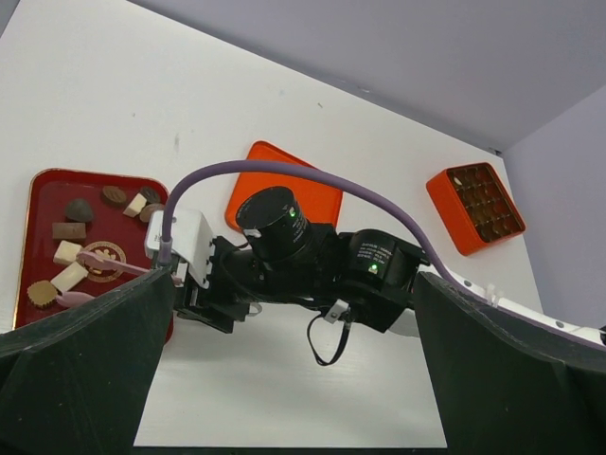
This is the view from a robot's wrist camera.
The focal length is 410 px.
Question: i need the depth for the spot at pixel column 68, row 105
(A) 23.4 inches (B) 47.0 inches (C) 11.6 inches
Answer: A

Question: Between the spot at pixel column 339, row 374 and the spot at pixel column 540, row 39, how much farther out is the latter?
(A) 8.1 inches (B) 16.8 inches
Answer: A

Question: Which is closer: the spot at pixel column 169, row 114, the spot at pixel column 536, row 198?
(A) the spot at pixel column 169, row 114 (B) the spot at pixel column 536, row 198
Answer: A

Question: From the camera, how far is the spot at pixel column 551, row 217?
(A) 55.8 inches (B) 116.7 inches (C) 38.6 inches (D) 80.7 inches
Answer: C

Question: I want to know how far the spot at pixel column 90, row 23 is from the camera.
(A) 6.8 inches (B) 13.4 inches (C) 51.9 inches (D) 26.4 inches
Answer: D

